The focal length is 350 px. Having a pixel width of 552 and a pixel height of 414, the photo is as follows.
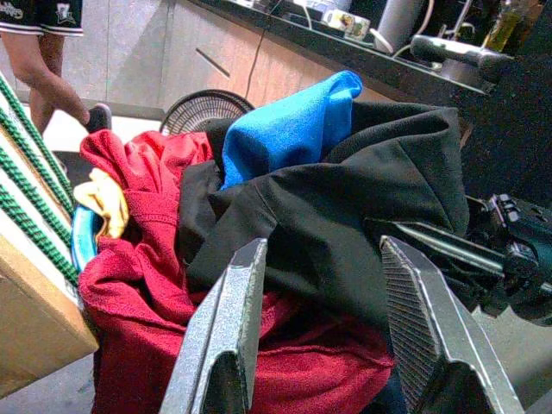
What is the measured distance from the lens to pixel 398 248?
0.329ft

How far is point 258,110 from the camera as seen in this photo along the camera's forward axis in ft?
0.855

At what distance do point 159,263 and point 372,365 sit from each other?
0.167 meters

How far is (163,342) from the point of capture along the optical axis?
0.209 meters

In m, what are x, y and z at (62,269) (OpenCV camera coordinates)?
(-0.141, 0.041, 0.221)

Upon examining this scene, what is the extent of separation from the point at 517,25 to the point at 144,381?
1086 mm

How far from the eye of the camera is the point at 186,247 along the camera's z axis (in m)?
0.268

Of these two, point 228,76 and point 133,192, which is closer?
point 133,192

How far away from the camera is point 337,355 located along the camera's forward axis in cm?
23.2

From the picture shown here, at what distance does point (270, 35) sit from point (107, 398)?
1.032 m

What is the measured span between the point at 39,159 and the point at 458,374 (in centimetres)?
32.2

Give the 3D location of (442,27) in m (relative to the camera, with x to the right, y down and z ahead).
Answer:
(0.478, -0.540, 1.060)

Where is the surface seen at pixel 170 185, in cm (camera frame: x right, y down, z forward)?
(-11.0, -1.9, 33.9)

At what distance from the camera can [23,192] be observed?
8.63 inches

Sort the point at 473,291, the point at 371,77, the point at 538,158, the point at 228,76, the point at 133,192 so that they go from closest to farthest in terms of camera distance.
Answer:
the point at 473,291, the point at 133,192, the point at 538,158, the point at 371,77, the point at 228,76

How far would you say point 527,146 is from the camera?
43.5cm

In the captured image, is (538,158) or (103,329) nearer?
(103,329)

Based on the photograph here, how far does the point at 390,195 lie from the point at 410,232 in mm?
26

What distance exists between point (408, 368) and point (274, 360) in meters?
0.157

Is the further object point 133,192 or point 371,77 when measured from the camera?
point 371,77

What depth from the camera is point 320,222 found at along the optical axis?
8.59 inches

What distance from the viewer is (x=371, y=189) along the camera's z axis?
209mm

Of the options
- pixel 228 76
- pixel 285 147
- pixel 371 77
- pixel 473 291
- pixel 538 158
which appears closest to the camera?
pixel 473 291
